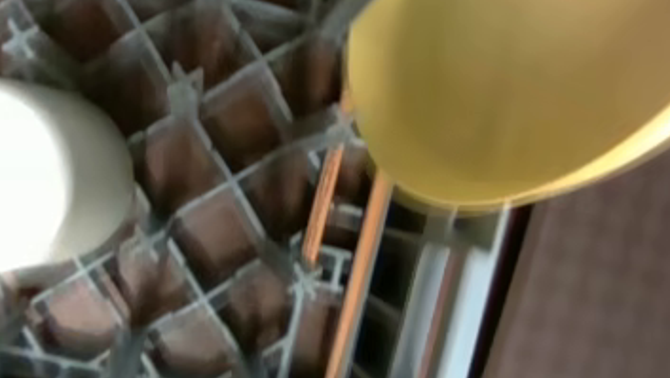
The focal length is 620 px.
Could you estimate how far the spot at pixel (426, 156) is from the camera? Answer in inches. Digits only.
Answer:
8.6
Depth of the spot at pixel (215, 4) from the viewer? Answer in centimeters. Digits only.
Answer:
27.2
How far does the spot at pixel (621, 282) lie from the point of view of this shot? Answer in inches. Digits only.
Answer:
12.9
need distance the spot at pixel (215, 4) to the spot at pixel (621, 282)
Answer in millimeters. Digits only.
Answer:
239
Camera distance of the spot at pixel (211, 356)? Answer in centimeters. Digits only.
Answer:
28.1
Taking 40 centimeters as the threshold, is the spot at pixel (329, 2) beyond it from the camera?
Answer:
no
